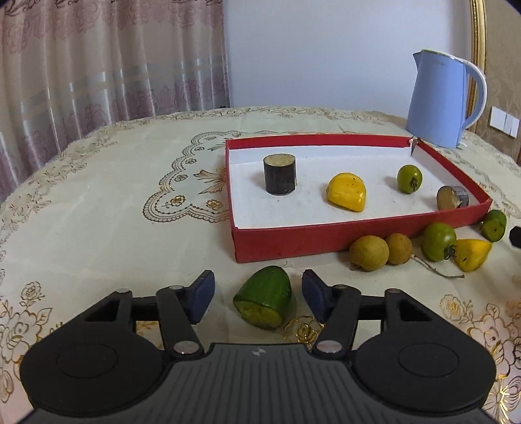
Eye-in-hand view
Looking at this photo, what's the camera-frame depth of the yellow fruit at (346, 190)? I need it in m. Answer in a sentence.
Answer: The z-distance from the camera to the yellow fruit at (346, 190) is 0.228 meters.
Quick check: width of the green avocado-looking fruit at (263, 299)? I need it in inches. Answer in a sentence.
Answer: The green avocado-looking fruit at (263, 299) is roughly 1.2 inches across.
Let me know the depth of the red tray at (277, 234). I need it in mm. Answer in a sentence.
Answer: The red tray at (277, 234) appears at a camera distance of 167 millimeters.
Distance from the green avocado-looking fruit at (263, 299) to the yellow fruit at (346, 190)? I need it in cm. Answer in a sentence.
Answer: distance from the yellow fruit at (346, 190) to the green avocado-looking fruit at (263, 299) is roughly 15.1 centimeters
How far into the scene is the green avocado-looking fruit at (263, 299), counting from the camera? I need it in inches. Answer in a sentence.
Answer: The depth of the green avocado-looking fruit at (263, 299) is 4.9 inches.
